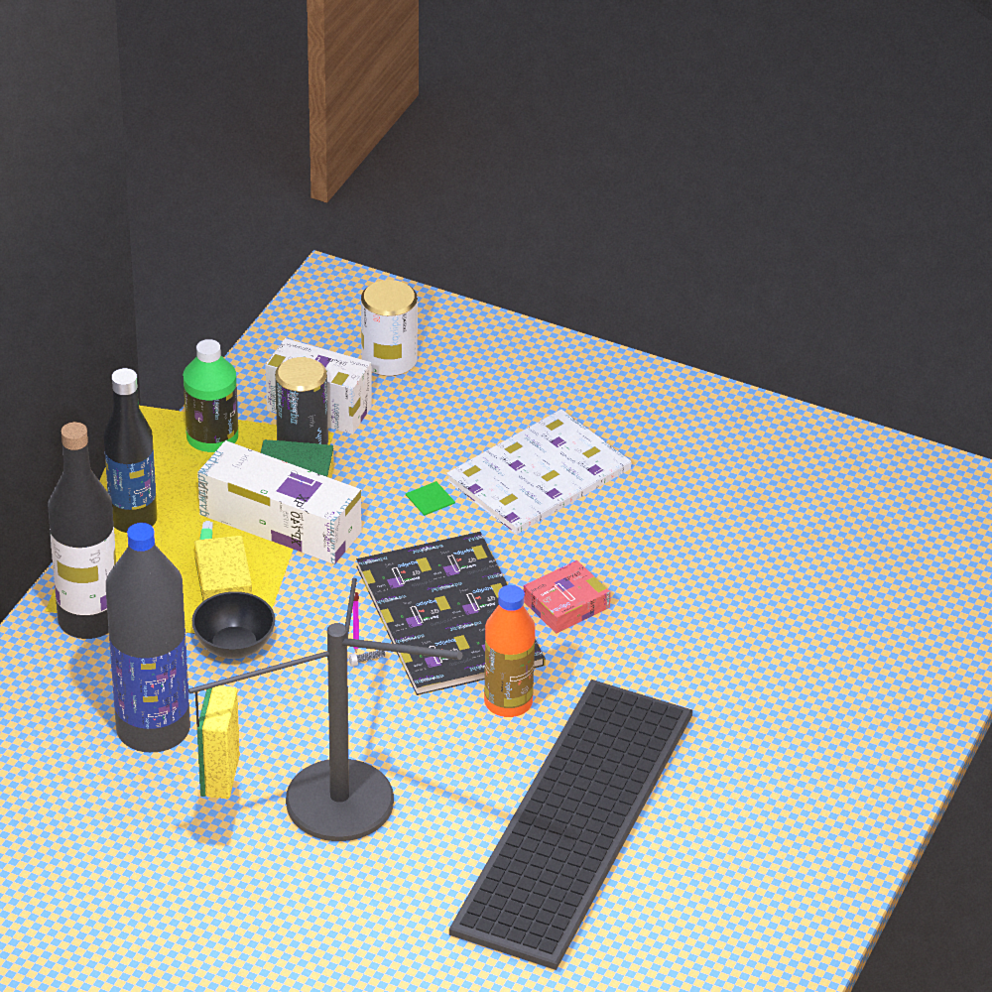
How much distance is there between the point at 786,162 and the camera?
6410 mm

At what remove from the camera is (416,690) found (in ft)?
14.316

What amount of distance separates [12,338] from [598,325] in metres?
1.409

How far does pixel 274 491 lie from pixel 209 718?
53.4 centimetres

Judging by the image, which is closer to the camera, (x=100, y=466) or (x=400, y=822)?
(x=400, y=822)

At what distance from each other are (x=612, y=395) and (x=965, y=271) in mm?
1564

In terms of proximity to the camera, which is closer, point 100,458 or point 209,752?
point 209,752

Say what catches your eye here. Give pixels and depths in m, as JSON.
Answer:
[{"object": "bottle", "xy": [80, 540], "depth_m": 4.313}, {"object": "keyboard", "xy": [571, 824], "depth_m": 4.185}]

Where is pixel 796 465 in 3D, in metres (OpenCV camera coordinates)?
(0.386, -0.039, 4.685)

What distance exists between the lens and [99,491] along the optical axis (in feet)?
14.116

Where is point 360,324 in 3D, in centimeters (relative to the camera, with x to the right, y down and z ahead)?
(-18.2, -23.0, 488.4)

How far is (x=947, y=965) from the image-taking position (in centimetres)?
502.5

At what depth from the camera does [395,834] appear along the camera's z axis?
419.0 centimetres

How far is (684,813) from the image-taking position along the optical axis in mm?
4222

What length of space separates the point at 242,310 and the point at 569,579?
1.730 meters

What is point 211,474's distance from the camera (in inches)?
178.71

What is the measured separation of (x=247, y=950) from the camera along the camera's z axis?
4.055 metres

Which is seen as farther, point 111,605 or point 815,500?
point 815,500
